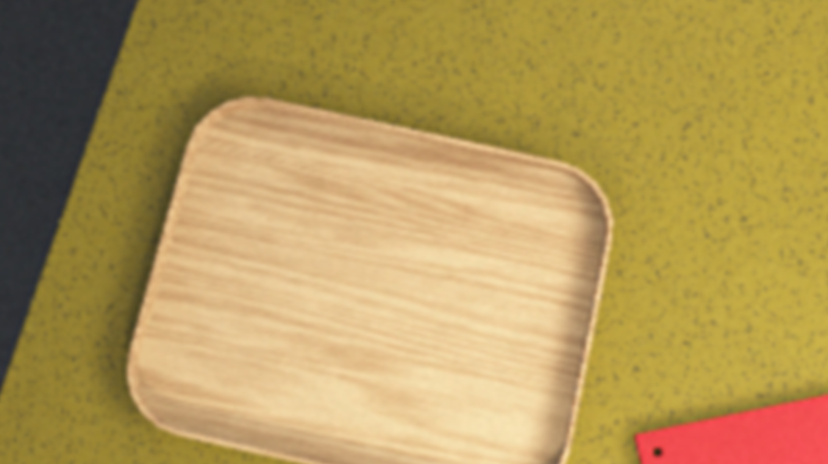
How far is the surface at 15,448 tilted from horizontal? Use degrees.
0
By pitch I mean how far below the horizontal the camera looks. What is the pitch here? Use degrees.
79
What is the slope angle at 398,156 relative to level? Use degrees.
0
